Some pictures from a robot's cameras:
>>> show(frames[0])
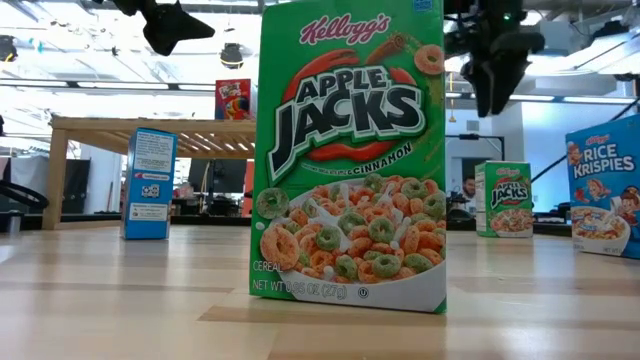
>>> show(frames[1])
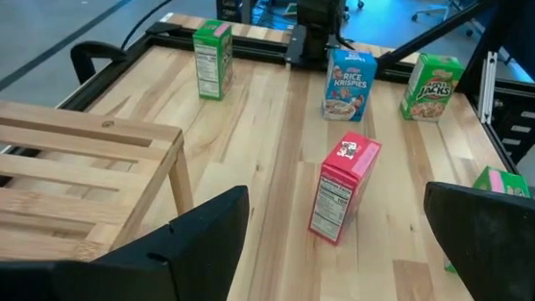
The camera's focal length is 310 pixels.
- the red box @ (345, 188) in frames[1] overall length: 134 mm
